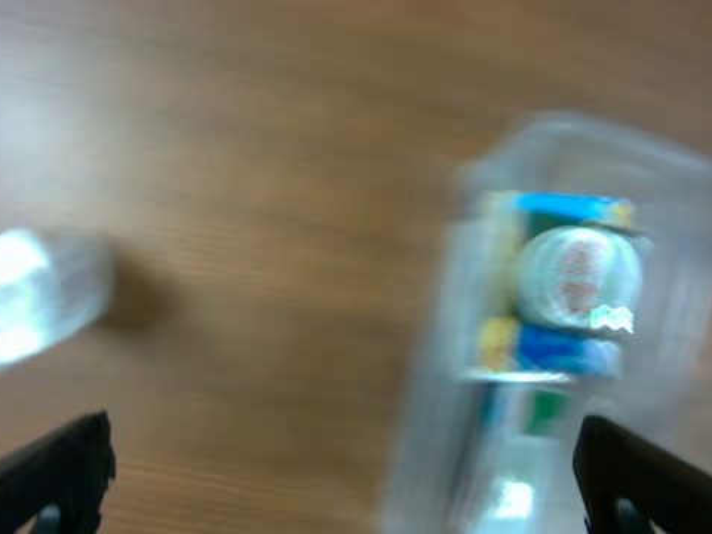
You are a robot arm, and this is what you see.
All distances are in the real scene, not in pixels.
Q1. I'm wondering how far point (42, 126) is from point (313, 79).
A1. It comes to 18.3cm.

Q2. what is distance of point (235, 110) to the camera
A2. It's roughly 33.2cm from the lens.

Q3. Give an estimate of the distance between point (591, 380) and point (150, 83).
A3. approx 39.5cm

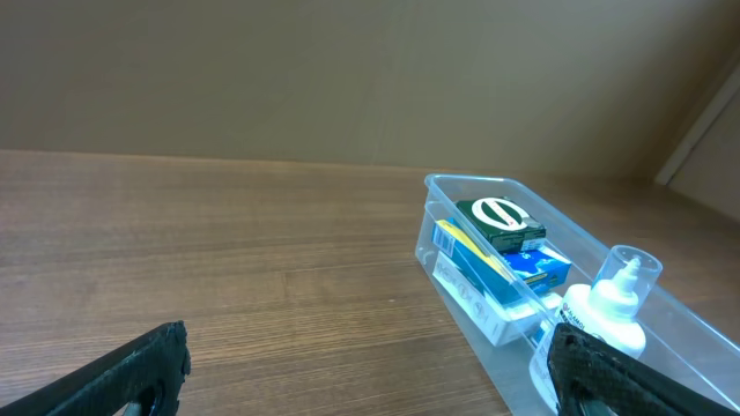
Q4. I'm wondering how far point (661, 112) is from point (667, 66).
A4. It comes to 10.3cm.

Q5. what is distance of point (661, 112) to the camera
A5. It's roughly 78.6cm from the lens.

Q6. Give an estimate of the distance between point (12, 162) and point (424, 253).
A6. approx 52.8cm

